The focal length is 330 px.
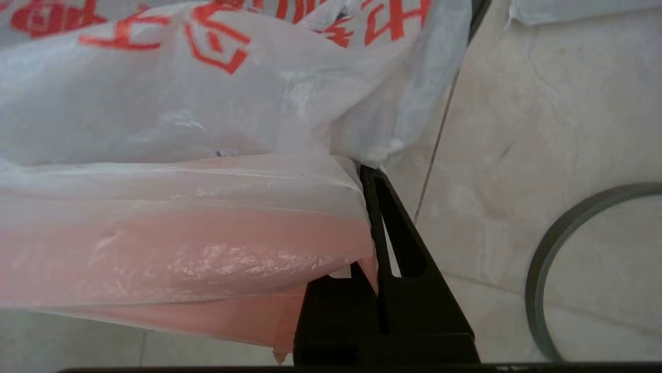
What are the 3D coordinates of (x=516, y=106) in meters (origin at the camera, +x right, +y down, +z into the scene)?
(0.199, -0.088, 0.357)

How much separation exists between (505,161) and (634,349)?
248 mm

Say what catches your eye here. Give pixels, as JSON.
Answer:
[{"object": "grey hoop", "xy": [563, 232]}]

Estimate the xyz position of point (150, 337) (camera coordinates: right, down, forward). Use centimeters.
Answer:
(-24.8, 20.4, 45.5)

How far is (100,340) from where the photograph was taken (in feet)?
1.54

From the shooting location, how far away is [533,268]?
0.37 m

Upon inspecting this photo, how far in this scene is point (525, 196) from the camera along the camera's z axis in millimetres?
366

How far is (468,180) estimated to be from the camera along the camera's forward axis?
37.1cm

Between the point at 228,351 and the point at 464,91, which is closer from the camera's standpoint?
the point at 464,91

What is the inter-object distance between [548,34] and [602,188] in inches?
6.80

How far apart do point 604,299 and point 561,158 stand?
162mm

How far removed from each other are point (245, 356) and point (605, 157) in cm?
48.4

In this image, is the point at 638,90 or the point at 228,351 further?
the point at 228,351

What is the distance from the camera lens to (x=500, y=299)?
14.89 inches

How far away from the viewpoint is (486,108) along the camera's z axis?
36.1 cm

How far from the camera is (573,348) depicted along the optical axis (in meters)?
0.37

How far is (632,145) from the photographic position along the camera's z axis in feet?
1.13
